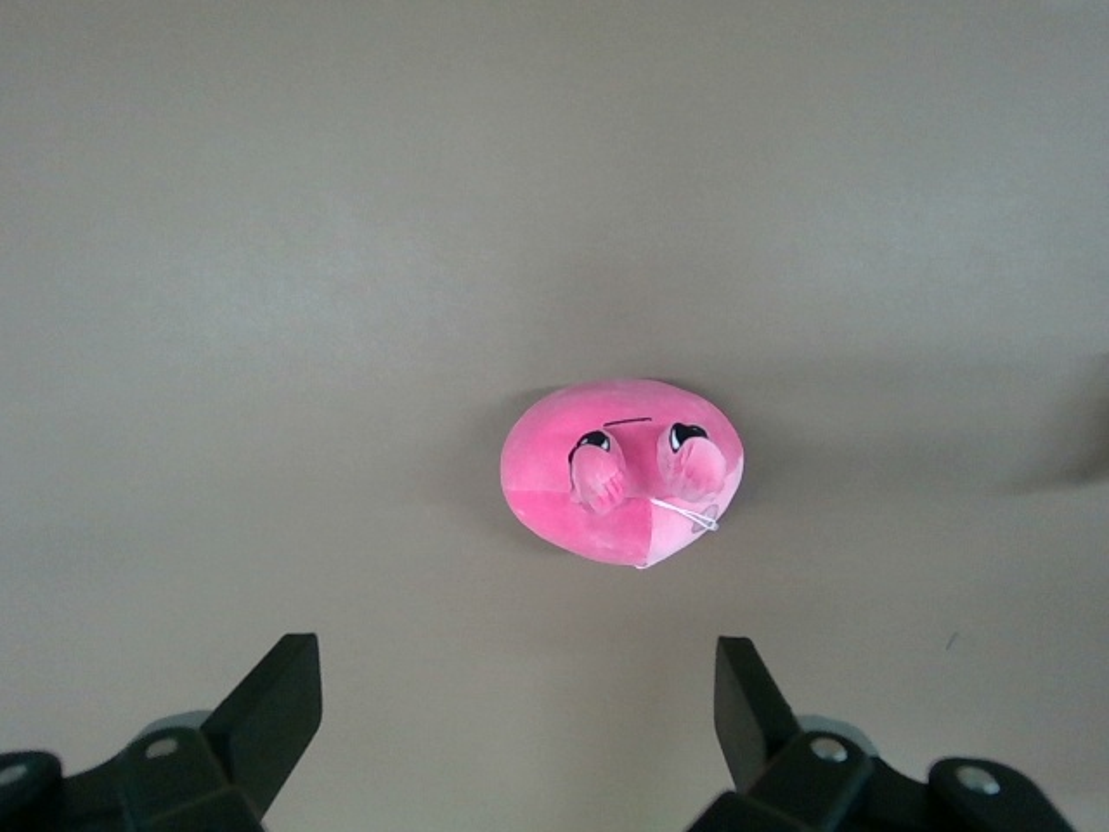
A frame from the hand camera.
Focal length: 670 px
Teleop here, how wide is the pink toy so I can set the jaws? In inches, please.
Something like 6.7 in.

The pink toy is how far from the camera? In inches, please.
The camera is 16.8 in from the pink toy.

